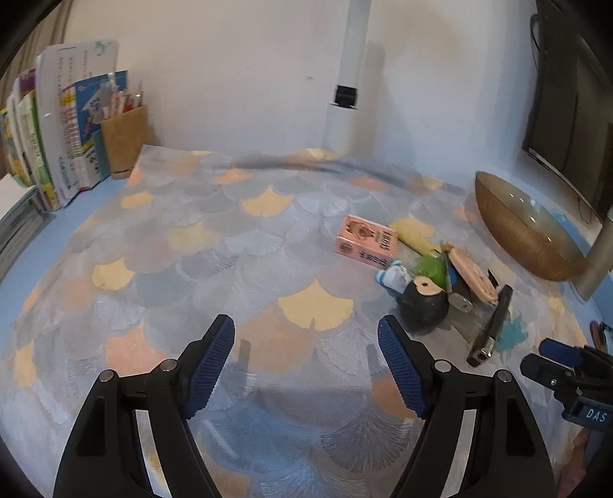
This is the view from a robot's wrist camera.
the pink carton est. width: 6 cm
